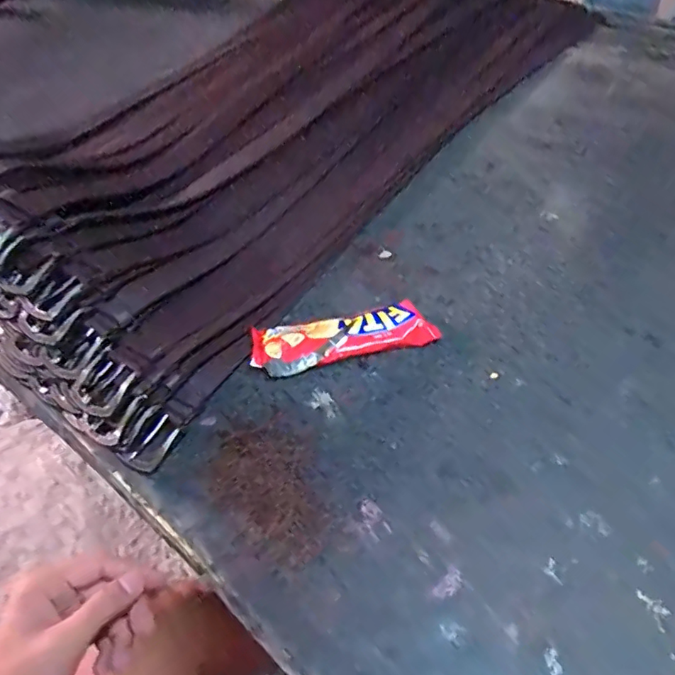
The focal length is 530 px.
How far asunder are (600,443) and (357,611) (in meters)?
0.241

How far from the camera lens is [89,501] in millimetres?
1288

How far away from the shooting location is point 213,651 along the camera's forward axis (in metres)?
0.565

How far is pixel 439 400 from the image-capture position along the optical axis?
18.80 inches

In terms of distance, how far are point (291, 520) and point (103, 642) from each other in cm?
15.7

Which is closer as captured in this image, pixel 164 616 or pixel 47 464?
pixel 164 616

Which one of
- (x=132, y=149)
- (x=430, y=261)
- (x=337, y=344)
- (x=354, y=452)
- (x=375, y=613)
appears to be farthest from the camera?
(x=132, y=149)

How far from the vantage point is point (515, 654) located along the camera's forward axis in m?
0.348

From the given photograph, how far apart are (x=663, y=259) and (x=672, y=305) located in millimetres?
72

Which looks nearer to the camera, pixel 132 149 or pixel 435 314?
pixel 435 314

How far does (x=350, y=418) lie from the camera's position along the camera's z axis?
1.545 ft

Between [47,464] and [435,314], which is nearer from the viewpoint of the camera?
[435,314]

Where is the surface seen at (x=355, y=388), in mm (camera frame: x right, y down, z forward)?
(17, 47, 487)

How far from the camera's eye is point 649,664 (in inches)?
13.44

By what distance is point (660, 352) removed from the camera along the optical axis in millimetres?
499

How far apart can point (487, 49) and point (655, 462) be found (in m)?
0.734

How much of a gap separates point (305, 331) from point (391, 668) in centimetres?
27.8

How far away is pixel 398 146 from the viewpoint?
72.5 centimetres

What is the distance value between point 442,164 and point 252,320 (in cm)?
35.2

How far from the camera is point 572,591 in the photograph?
0.372 m

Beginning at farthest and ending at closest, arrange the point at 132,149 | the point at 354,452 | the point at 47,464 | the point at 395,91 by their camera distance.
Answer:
the point at 47,464
the point at 395,91
the point at 132,149
the point at 354,452

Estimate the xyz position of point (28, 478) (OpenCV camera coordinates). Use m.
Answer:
(-0.762, 0.346, 1.314)

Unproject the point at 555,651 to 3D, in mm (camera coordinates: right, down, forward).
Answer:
(142, 205, 349)
